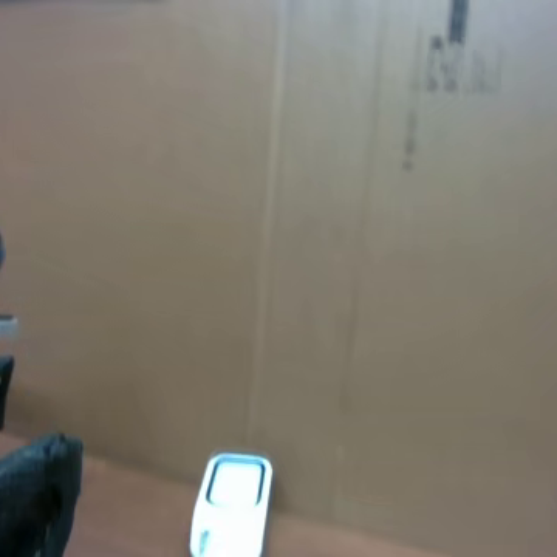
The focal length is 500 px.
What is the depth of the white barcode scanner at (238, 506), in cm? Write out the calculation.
True size ≈ 9.1 cm
Edges: (196, 501), (267, 511)
Size in the image = √((267 - 196)² + (511 - 501)²) = 72 px
Depth = focal length × true size / size in the image = 500 × 9.1 / 72 = 63.2 cm
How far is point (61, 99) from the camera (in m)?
0.83
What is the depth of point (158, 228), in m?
0.79
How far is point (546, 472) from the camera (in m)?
0.63
